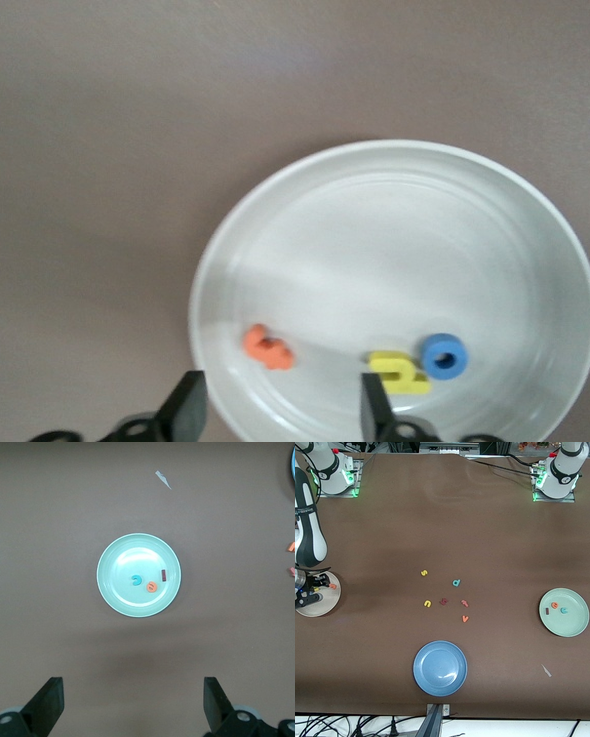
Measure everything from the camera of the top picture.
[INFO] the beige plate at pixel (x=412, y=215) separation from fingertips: 103 millimeters.
